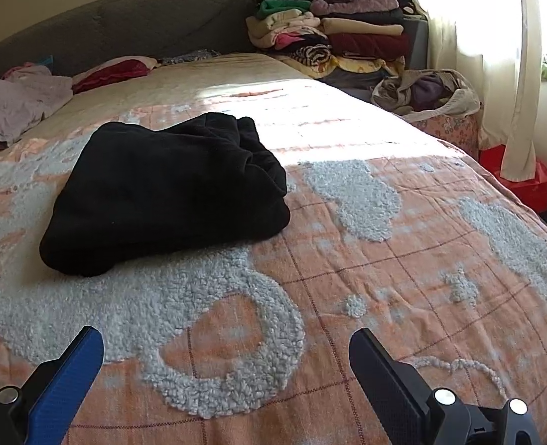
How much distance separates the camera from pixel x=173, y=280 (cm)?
19.7

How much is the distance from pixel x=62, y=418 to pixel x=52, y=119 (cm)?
113.0

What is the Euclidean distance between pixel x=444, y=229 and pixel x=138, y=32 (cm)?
208.1

